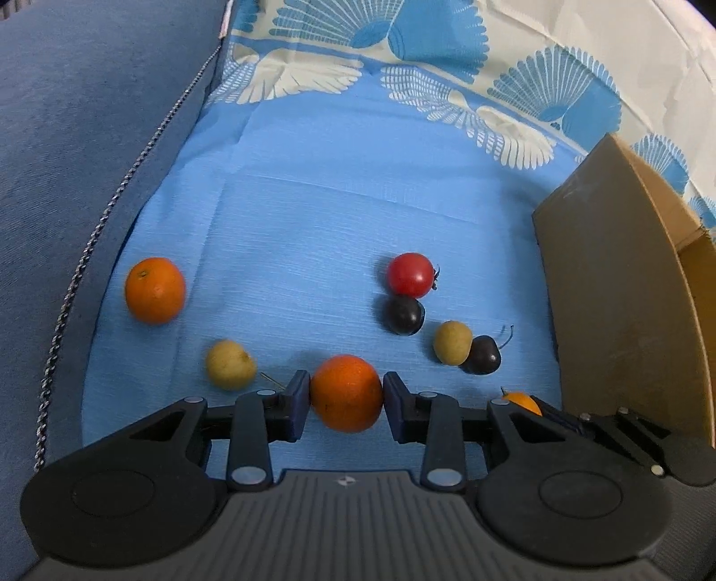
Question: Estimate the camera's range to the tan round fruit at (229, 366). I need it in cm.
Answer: roughly 16.2 centimeters

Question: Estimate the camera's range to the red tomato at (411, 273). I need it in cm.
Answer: roughly 21.4 centimeters

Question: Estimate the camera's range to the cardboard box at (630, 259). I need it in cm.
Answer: roughly 18.4 centimeters

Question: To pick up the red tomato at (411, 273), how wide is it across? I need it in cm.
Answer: roughly 3.3 centimeters

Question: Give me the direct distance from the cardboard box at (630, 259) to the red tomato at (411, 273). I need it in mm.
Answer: roughly 175 millimeters

